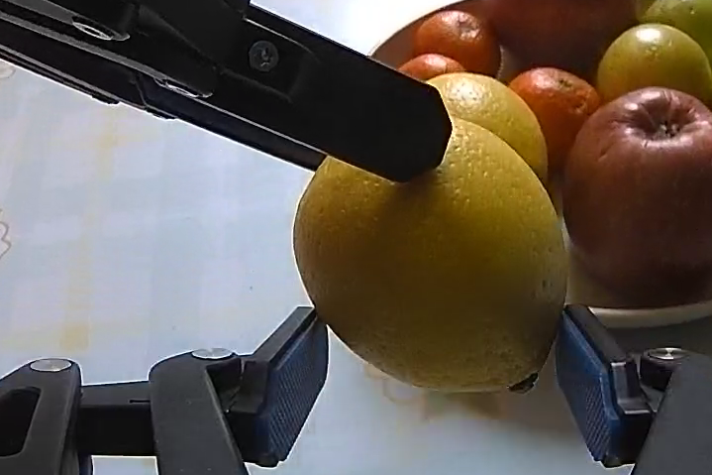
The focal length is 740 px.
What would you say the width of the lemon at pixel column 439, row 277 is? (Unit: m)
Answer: About 0.047 m.
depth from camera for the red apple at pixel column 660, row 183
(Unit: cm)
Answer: About 20.8 cm.
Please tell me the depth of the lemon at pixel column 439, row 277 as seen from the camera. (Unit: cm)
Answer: About 12.2 cm.
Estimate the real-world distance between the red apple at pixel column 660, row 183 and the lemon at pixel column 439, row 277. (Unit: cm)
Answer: About 10.8 cm.
